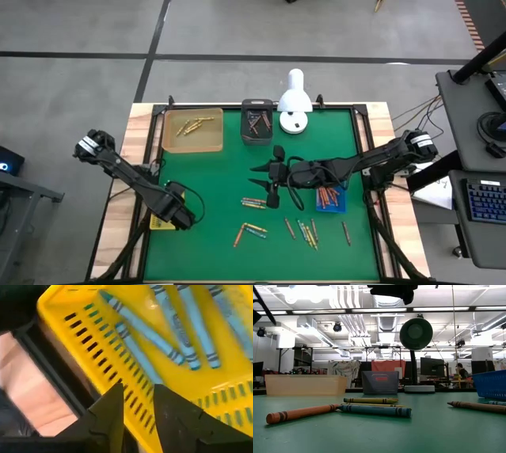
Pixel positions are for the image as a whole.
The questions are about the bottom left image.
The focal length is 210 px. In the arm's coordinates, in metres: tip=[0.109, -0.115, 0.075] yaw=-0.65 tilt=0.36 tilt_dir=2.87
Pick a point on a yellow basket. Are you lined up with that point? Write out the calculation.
Yellow basket: pixel (60, 297)
Where the gripper would land: (164, 337)
Error right in the picture ≈ -0.069 m
Error up in the picture ≈ 0.037 m
Picture right, in the arm's axes = (cos(yaw), sin(yaw)) = (cos(-0.65), sin(-0.65)) = (0.796, -0.605)
Picture up, in the arm's axes = (-sin(yaw), cos(yaw)) = (0.605, 0.796)
Move = error right * picture right + error up * picture up = -0.069 * (0.796, -0.605) + 0.037 * (0.605, 0.796) = (-0.033, 0.071) m
Target = tip + move = (0.109, -0.115) + (-0.033, 0.071) = (0.076, -0.044) m
Length of the move = sqrt((-0.033)^2 + 0.071^2) = 0.078 m
Lined up (within 0.02 m)? 0.078 >= 0.02, so no
